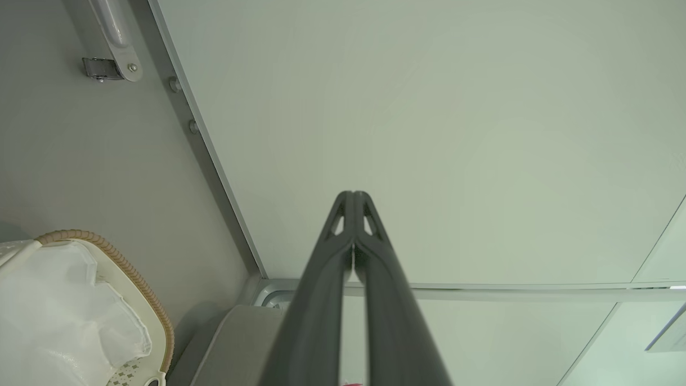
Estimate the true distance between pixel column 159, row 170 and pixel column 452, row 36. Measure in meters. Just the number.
0.666

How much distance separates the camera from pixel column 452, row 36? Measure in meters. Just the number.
0.474

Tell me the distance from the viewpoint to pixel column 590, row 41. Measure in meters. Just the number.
0.437

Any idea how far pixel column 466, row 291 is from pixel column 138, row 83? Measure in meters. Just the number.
1.028

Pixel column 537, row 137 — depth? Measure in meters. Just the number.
0.547

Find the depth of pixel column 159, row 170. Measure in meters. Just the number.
0.607

